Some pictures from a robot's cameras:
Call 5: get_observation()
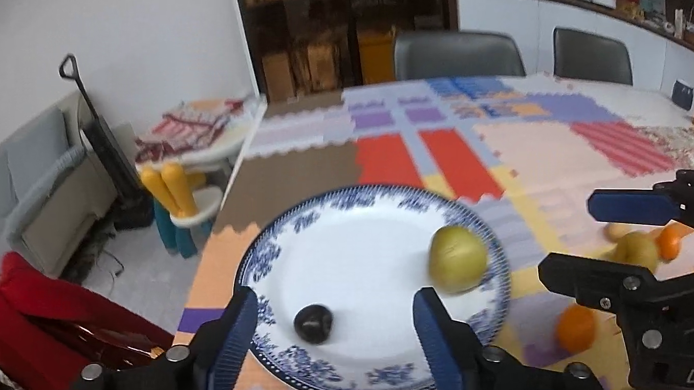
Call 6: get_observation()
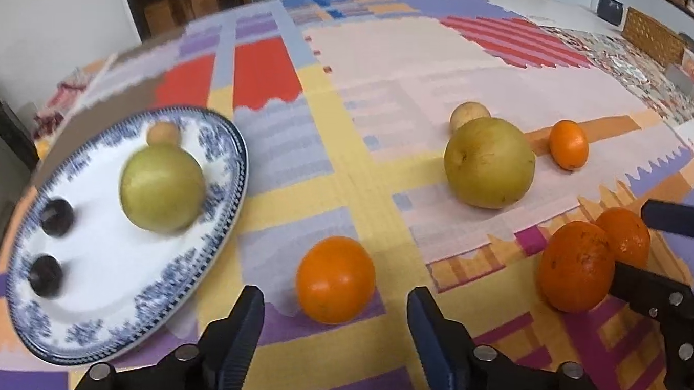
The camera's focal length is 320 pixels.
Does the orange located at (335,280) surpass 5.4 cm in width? No.
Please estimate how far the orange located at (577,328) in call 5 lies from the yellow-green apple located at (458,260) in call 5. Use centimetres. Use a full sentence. The Euclidean distance from the orange located at (577,328) in call 5 to the yellow-green apple located at (458,260) in call 5 measures 10.1 cm.
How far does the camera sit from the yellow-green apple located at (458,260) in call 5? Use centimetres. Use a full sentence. Looking through the camera, the yellow-green apple located at (458,260) in call 5 is about 19.5 cm away.
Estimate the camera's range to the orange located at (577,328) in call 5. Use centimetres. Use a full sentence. The z-distance from the camera to the orange located at (577,328) in call 5 is 15.2 cm.
